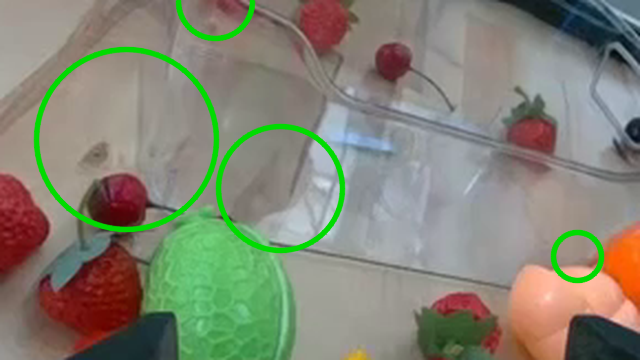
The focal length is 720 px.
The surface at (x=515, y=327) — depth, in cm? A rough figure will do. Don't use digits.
twenty-nine centimetres
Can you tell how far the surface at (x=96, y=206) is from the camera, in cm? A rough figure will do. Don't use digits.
twenty-three centimetres
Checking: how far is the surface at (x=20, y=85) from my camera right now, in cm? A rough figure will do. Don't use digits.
twenty-seven centimetres
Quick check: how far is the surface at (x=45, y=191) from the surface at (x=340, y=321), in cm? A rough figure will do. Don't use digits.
eleven centimetres
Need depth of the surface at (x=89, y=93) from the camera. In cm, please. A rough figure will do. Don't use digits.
twenty-eight centimetres
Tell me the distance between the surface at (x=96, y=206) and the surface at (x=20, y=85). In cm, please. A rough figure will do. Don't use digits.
seven centimetres
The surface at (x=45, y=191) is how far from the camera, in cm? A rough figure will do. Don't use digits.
twenty-four centimetres
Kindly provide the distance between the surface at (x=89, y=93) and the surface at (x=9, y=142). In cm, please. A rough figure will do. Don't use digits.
four centimetres
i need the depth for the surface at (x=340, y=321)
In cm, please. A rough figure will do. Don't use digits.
twenty-five centimetres
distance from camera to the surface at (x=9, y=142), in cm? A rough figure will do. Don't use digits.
twenty-five centimetres
